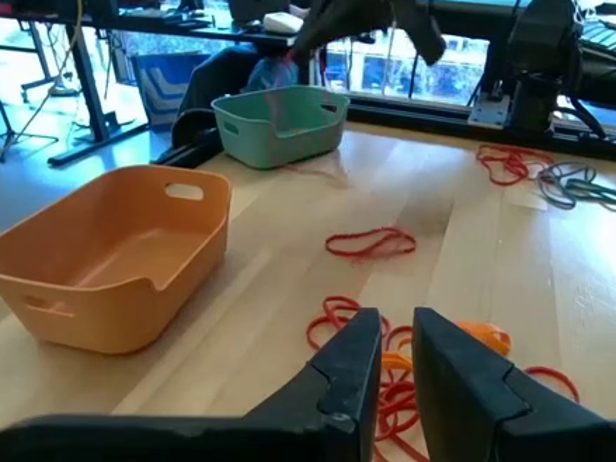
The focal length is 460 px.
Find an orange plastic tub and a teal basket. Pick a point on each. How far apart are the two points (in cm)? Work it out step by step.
Orange plastic tub: at (97, 267), depth ~ 33.5 cm
Teal basket: at (258, 135), depth ~ 48.6 cm
Gap across the image ~ 16.2 cm
Depth gap = 48.6 - 33.5 = 15.1 cm
Total distance = sqrt(gap across the image**2 + depth gap**2) = sqrt(16.2**2 + 15.1**2) = 22.1 cm
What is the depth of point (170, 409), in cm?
24.1
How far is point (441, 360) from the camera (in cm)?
8.0
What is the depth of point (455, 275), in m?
0.357
